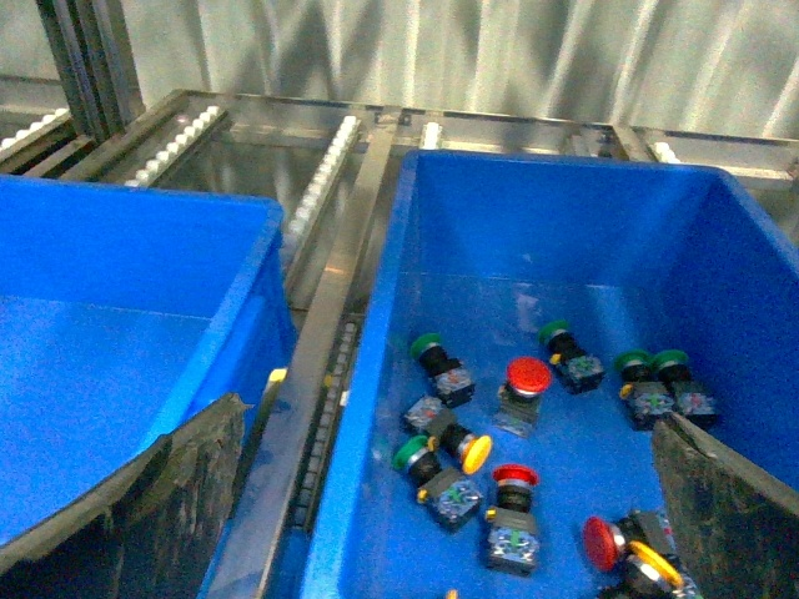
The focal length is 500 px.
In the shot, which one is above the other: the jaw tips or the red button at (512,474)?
The jaw tips.

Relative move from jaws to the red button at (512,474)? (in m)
Right: 0.080 m / down: 0.244 m / forward: 0.196 m.

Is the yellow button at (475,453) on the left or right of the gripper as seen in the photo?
Right.

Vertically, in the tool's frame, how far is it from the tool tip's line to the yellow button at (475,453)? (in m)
Down: 0.236 m.

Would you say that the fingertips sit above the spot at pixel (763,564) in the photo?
Yes.

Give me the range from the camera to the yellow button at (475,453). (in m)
0.402 m.

